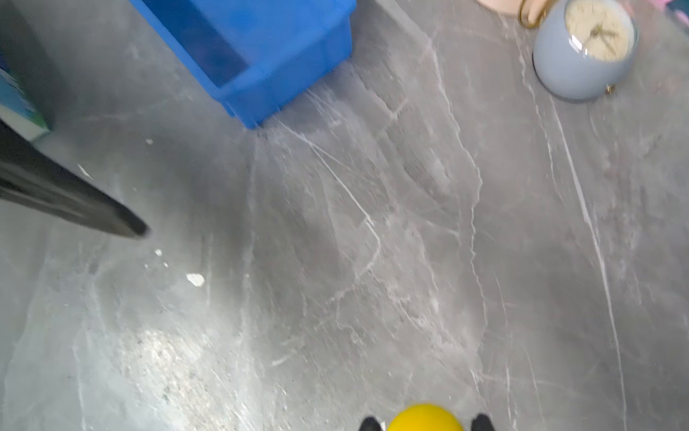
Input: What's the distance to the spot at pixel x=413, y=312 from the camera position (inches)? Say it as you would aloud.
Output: Eleven inches.
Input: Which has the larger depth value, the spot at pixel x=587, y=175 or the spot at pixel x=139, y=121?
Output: The spot at pixel x=139, y=121.
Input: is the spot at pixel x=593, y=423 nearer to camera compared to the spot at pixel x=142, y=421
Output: Yes.
